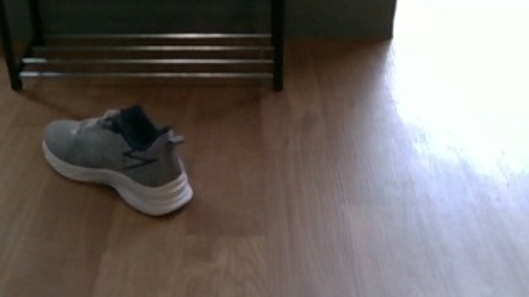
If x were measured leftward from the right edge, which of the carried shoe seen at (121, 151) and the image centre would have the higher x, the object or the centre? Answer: The object.
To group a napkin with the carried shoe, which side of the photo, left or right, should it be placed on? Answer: Left.
